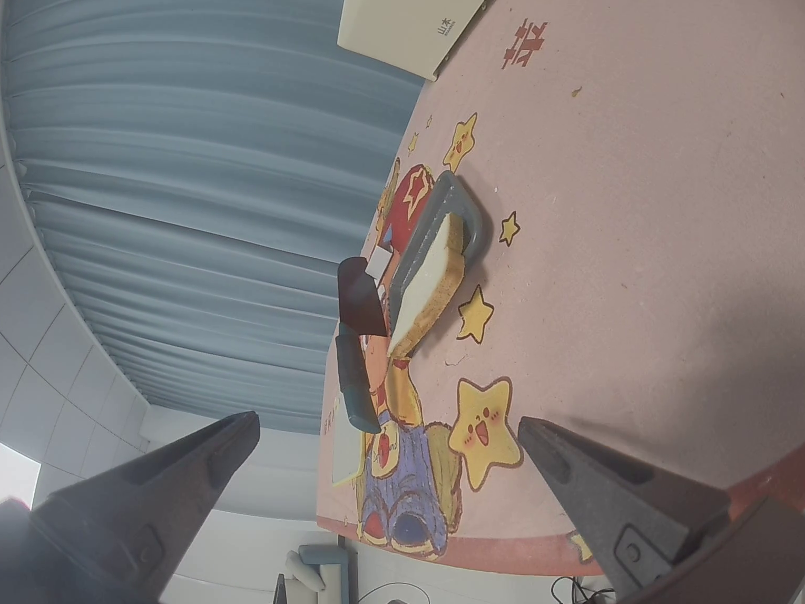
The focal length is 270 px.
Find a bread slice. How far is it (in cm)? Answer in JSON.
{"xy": [438, 278], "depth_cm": 16.4}
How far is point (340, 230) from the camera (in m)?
1.180
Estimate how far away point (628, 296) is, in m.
0.077
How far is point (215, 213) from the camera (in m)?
1.056
